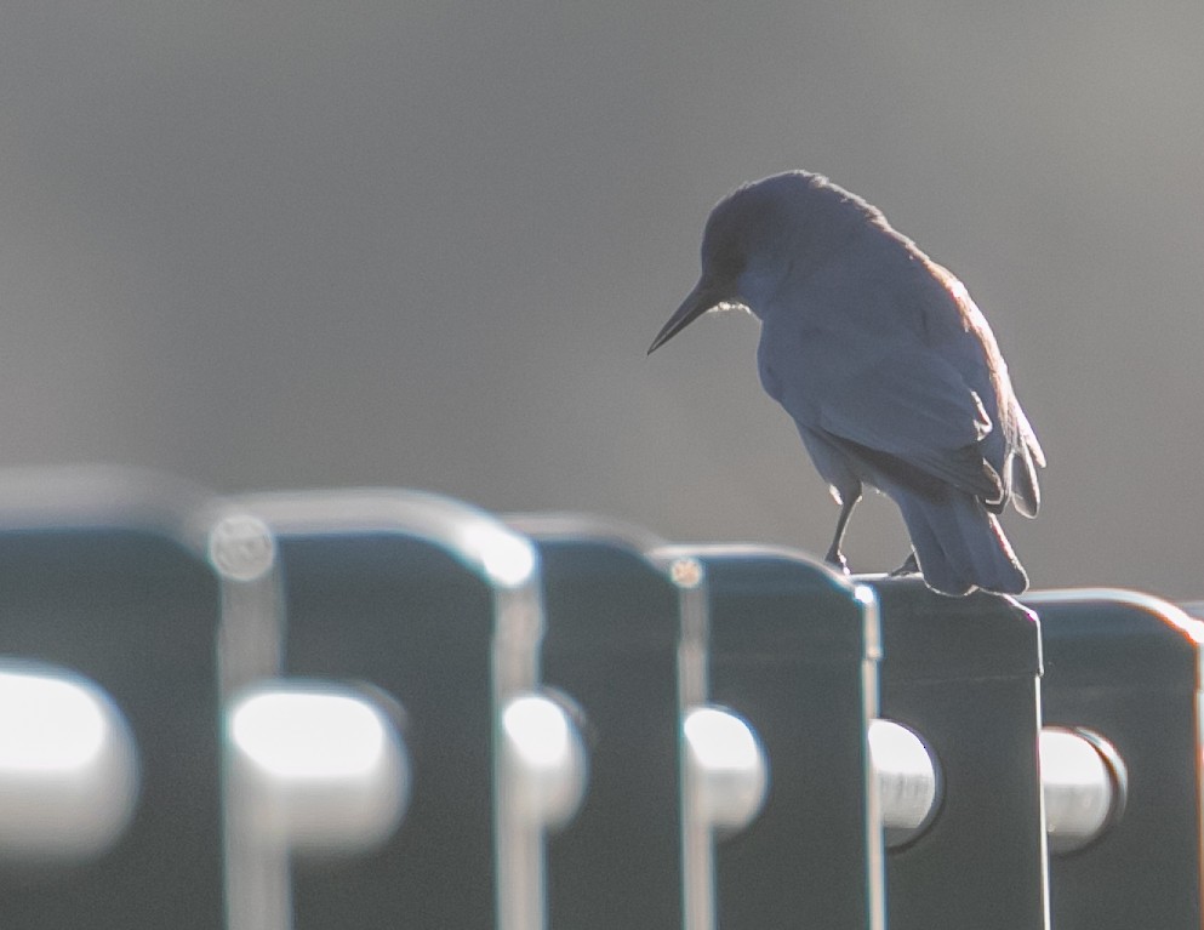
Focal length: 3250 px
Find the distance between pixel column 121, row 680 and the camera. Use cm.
Looks like 45 centimeters.
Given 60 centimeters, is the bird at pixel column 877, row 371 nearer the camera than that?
No
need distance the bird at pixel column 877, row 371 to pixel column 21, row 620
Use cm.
About 61 centimeters, straight-line.
